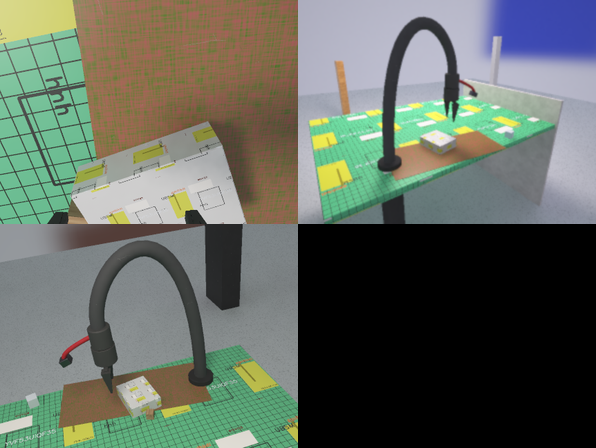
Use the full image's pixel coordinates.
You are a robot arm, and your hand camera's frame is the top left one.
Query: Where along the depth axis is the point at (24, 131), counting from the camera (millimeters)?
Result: Around 238 millimeters
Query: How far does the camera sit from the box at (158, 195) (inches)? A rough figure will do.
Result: Around 9 inches
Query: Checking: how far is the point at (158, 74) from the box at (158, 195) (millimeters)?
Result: Around 105 millimeters
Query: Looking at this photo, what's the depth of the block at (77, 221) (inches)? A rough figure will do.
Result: Around 10 inches
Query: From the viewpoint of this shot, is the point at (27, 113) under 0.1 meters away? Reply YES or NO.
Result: NO
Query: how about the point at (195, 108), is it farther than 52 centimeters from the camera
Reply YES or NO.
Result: NO
